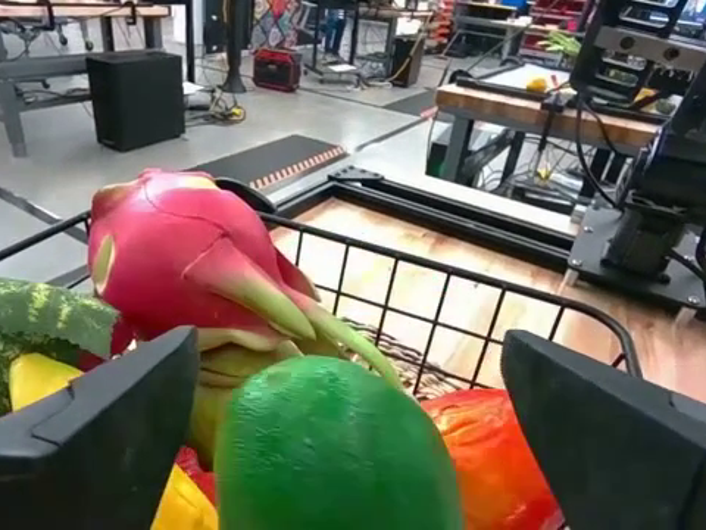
lens-to-spot at column 219, row 248 distance (cm) ... 21
camera depth of the spot at column 415, row 149 (cm) ... 363
the spot at column 315, row 321 z-depth (cm) ... 22
